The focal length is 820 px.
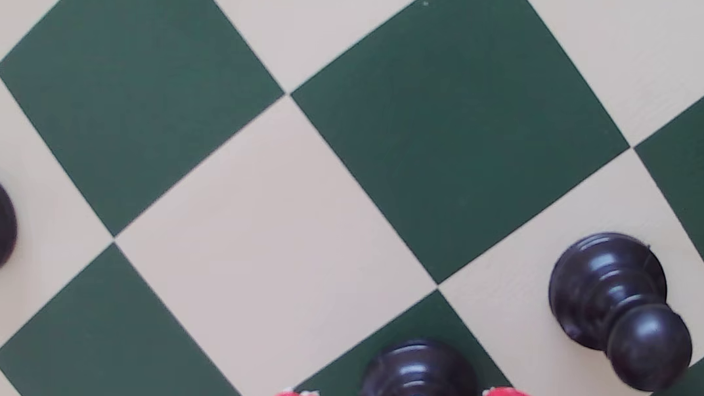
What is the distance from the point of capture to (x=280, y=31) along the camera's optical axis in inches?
4.64

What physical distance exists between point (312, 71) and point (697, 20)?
0.059 m

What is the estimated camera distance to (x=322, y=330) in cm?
12.7

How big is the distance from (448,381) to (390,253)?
0.84 inches

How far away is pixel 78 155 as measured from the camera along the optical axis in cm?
12.4

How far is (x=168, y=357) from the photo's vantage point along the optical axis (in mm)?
130

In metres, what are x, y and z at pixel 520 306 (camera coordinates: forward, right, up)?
(0.123, 0.026, -0.017)

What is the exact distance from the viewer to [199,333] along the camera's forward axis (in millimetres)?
128

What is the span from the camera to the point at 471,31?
0.380 ft

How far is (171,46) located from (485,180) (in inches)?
2.05

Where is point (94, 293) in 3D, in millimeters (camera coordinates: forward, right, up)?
(129, -43, -15)

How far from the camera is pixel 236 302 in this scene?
12.7 cm

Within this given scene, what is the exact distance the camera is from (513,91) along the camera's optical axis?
0.117m

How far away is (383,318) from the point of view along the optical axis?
12.5cm

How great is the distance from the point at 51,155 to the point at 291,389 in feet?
0.182

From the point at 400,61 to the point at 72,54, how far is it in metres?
0.052

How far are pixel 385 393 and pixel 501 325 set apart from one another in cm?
2.2

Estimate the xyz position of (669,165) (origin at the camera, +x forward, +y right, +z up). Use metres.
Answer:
(0.117, 0.049, 0.006)
